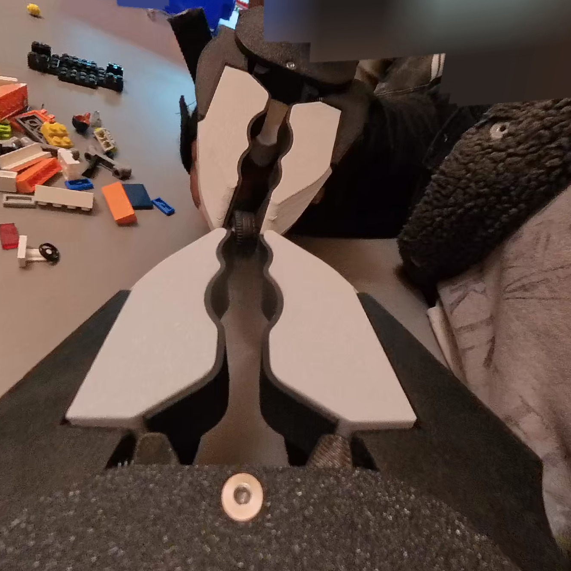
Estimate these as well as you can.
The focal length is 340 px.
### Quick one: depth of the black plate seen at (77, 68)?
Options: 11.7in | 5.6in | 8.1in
11.7in

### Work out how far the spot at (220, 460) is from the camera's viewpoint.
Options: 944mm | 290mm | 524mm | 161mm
161mm

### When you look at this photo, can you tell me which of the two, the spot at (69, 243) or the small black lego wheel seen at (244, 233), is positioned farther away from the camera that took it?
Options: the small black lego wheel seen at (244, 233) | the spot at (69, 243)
the spot at (69, 243)

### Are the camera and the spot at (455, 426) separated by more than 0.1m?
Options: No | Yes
No

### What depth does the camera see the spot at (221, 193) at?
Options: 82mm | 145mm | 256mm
145mm

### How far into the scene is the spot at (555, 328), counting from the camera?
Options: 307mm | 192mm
192mm

